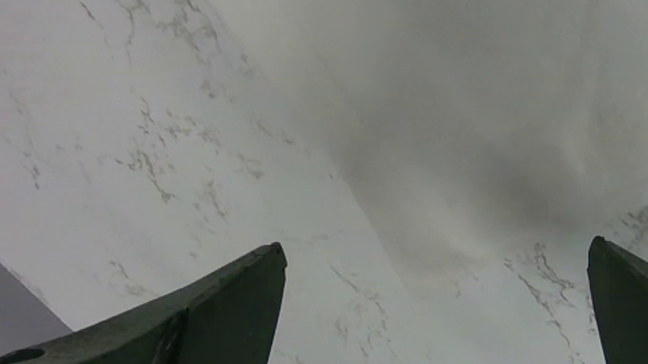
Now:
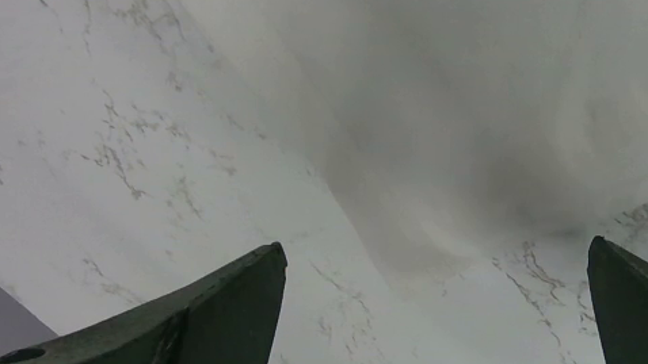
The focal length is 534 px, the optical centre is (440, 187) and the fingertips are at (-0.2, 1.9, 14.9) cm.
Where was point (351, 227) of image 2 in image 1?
[370, 229]
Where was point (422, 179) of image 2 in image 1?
[438, 181]
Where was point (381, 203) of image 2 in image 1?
[399, 205]
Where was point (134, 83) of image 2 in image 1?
[171, 91]
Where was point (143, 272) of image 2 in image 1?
[166, 274]
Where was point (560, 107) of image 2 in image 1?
[569, 112]
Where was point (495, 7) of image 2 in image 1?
[508, 18]
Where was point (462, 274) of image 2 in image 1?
[476, 275]
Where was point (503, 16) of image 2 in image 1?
[516, 27]
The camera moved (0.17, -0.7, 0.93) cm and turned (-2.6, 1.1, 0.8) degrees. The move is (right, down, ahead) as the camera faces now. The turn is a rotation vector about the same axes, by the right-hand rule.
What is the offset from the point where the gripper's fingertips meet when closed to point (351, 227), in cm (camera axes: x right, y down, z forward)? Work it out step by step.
Same point in image 1: (370, 229)
Lens distortion: small
With the camera's turn undone = (370, 229) rotated by (2.6, -1.1, -0.8) degrees = (360, 206)
Parallax in y = 206 − 227 = -21 px
Pixels from centre = 206 − 187 = 19 px
Depth = (focal length × move down − pixels from centre × move ahead) / parallax = (534 × (-0.7) − 19 × 0.93) / (-21) = (-373.8 − 17.67) / (-21) = -391.47 / (-21) = 18.6 cm
Right of the camera = (x − centre x) × depth / focal length = (351 − 440) × 18.6 / 534 = -3.1 cm
Down from the camera = (y − centre y) × depth / focal length = (227 − 187) × 18.6 / 534 = 1.4 cm
Offset = (right, down, depth) − fingertips = (-3.1, 1.4, 18.6) − (-0.2, 1.9, 14.9) = (-2.9, -0.5, 3.7) cm
If I closed now, would that point be between the fingertips? no
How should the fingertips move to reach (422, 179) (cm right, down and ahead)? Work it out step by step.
Same point in image 1: (438, 181)
Lens distortion: small
With the camera's turn undone = (438, 181) rotated by (2.6, -1.1, -0.8) degrees = (427, 157)
Parallax in y = 157 − 179 = -22 px
Pixels from centre = 157 − 187 = -30 px
Depth = (focal length × move down − pixels from centre × move ahead) / parallax = (534 × (-0.7) − (-30) × 0.93) / (-22) = (-373.8 − (-27.9)) / (-22) = -345.9 / (-22) = 15.7 cm
Right of the camera = (x − centre x) × depth / focal length = (422 − 440) × 15.7 / 534 = -0.5 cm
Down from the camera = (y − centre y) × depth / focal length = (179 − 187) × 15.7 / 534 = -0.2 cm
Offset = (right, down, depth) − fingertips = (-0.5, -0.2, 15.7) − (-0.2, 1.9, 14.9) = (-0.3, -2.1, 0.8) cm
If I closed now, would that point be between the fingertips? no
